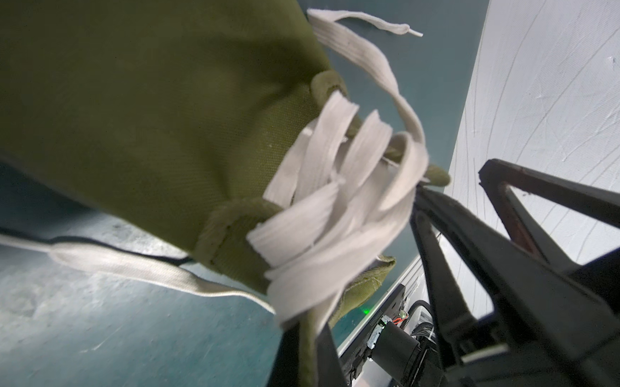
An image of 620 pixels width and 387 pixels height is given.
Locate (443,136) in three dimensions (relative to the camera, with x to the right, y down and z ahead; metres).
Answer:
(0.207, -0.085, 0.377)

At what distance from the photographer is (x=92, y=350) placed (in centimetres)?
10.5

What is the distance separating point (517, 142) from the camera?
429 mm

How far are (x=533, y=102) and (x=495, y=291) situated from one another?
0.451 meters

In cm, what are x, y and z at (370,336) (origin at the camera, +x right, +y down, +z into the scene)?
(9.3, 20.8, 38.0)

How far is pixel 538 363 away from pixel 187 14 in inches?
6.80

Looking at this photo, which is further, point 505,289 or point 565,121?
point 565,121

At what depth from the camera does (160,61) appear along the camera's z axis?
86 millimetres

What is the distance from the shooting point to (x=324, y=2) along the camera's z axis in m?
0.139

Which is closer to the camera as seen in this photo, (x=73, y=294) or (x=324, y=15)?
(x=73, y=294)

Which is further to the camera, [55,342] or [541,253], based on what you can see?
[541,253]

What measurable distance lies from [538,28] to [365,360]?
54.9cm

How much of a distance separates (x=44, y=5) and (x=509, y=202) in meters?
0.212

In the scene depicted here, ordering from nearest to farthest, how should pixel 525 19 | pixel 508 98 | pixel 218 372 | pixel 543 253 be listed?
pixel 543 253
pixel 218 372
pixel 525 19
pixel 508 98

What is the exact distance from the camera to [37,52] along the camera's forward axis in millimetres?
65

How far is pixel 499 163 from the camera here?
140 mm

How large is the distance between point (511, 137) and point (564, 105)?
0.074 meters

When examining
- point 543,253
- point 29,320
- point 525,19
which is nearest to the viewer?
point 29,320

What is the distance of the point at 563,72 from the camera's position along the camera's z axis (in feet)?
1.203

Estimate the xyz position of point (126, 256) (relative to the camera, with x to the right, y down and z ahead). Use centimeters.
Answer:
(-8.0, 2.6, 10.3)

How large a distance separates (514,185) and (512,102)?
0.388 meters

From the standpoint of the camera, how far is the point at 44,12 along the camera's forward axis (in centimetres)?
6.5

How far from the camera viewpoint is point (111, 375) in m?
0.115
